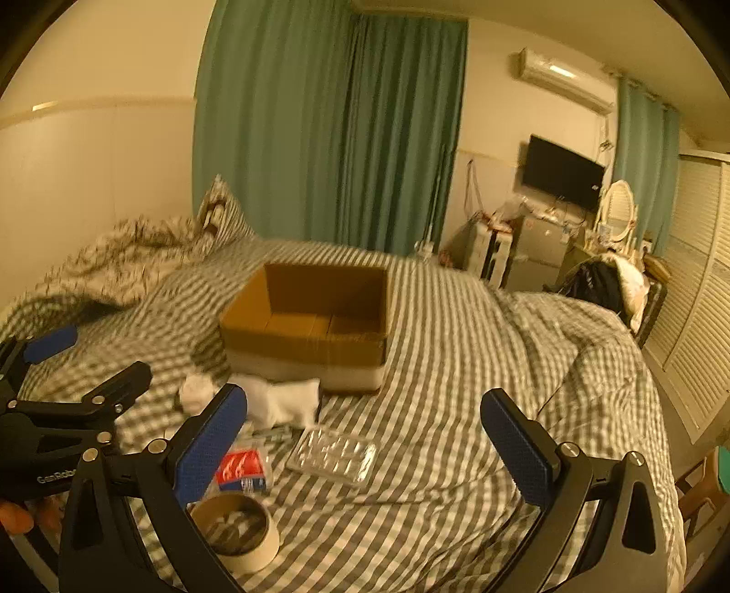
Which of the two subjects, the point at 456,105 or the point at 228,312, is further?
the point at 456,105

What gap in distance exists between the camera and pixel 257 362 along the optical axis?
0.350 meters

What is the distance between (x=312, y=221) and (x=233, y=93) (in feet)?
3.831

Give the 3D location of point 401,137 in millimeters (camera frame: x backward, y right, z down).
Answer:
(-2030, 306, -1394)

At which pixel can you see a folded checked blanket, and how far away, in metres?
[589, 347], 0.427 metres

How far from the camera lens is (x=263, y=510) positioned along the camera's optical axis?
0.660ft

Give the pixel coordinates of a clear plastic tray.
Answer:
(333, 454)

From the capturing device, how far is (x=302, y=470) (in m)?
0.273

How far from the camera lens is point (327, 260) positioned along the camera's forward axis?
0.748 metres

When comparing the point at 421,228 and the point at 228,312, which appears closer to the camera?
the point at 228,312

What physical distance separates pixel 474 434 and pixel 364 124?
2.406 m

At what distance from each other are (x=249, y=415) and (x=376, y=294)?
30.3 centimetres

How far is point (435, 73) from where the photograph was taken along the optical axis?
168.1 cm

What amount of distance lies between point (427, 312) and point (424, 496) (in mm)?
381

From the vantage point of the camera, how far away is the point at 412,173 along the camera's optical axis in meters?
2.132

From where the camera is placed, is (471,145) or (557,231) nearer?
(557,231)

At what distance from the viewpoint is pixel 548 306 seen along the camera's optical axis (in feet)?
2.072

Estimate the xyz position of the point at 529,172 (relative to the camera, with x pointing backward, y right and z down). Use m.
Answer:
(-1.755, 1.301, -1.047)

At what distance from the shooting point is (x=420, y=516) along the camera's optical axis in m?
0.225
